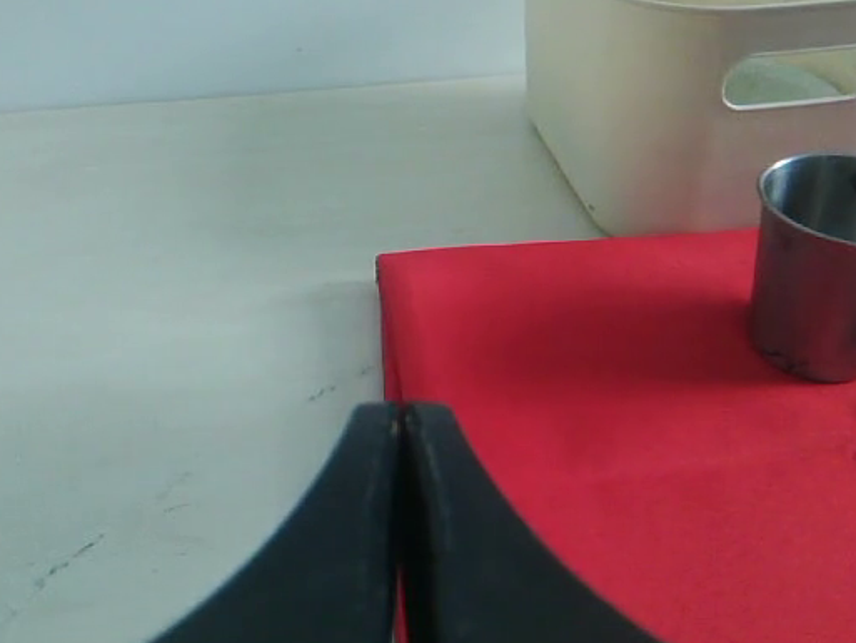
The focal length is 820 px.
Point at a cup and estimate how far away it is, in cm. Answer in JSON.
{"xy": [841, 271], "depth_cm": 34.3}
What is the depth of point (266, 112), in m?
0.660
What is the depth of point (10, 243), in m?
0.507
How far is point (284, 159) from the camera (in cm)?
59.2
